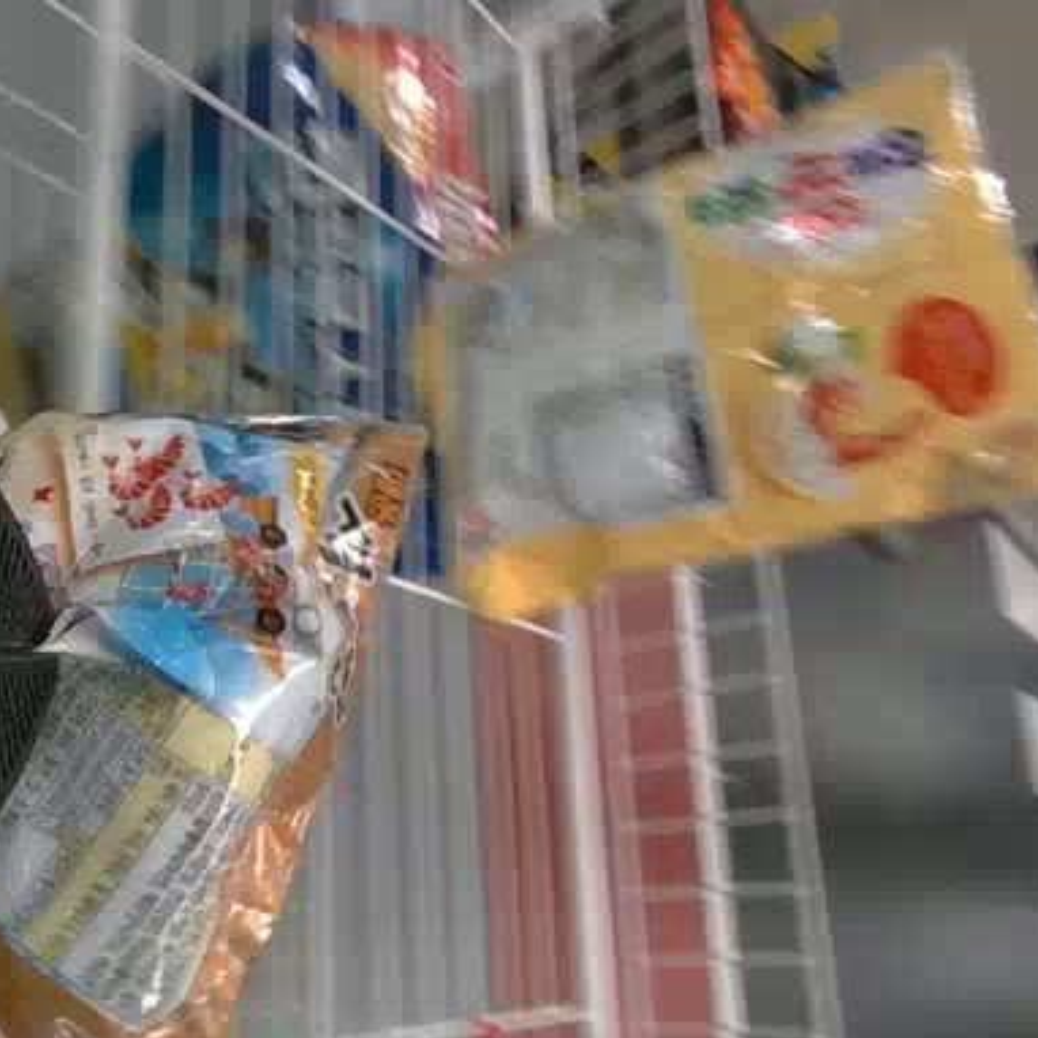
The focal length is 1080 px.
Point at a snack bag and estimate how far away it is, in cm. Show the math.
Position in the image: (778, 346)
Opposite edges: (437, 403), (1025, 270)
Size in the image = √((1025 - 437)² + (403 - 270)²) = 603 px
Real size ≈ 22.3 cm
Depth = focal length × real size / size in the image = 1080 × 22.3 / 603 = 39.9 cm
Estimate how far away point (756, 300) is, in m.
0.390
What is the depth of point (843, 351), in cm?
37.8
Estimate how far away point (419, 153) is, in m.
0.518
